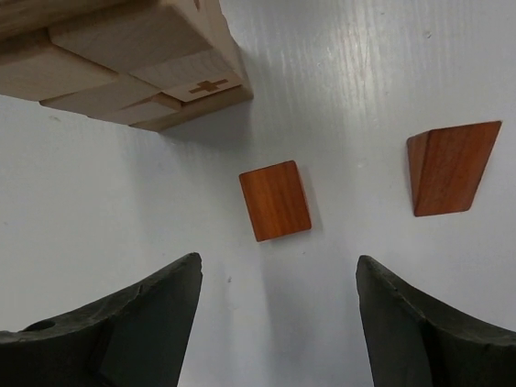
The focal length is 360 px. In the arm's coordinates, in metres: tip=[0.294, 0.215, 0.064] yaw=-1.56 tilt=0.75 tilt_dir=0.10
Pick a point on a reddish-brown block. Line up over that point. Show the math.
Reddish-brown block: pixel (276, 200)
Going straight down, the gripper lands at: (290, 238)
Gap right in the picture ≈ -0.006 m
Gap up in the picture ≈ 0.023 m
Picture right, in the arm's axes = (cos(yaw), sin(yaw)) = (cos(-1.56), sin(-1.56)) = (0.011, -1.000)
Picture up, in the arm's axes = (-sin(yaw), cos(yaw)) = (1.000, 0.011)
Move = gap right · picture right + gap up · picture up = -0.006 · (0.011, -1.000) + 0.023 · (1.000, 0.011) = (0.023, 0.006) m
Goal = tip + move = (0.294, 0.215) + (0.023, 0.006) = (0.317, 0.221) m
Distance to move = √(0.023² + 0.006²) = 0.024 m
Already lined up (within 0.02 m)? 0.024 ≥ 0.02, so no
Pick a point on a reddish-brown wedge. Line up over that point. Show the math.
Reddish-brown wedge: pixel (450, 167)
Going straight down, the gripper lands at: (290, 238)
Gap right in the picture ≈ 0.076 m
Gap up in the picture ≈ 0.039 m
Picture right, in the arm's axes = (cos(yaw), sin(yaw)) = (cos(-1.56), sin(-1.56)) = (0.011, -1.000)
Picture up, in the arm's axes = (-sin(yaw), cos(yaw)) = (1.000, 0.011)
Move = gap right · picture right + gap up · picture up = 0.076 · (0.011, -1.000) + 0.039 · (1.000, 0.011) = (0.040, -0.076) m
Goal = tip + move = (0.294, 0.215) + (0.040, -0.076) = (0.334, 0.139) m
Distance to move = √(0.040² + (-0.076)²) = 0.086 m
Already lined up (within 0.02 m)? 0.086 ≥ 0.02, so no
